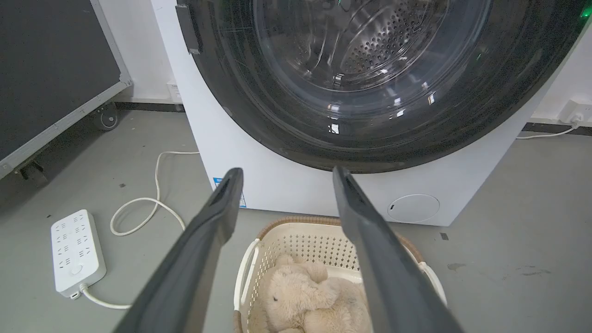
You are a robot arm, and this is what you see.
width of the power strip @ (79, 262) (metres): 0.110
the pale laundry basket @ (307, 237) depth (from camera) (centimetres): 46.6
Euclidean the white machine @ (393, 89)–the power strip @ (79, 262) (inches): 30.6
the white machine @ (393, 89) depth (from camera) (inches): 15.0
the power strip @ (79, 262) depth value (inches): 20.0
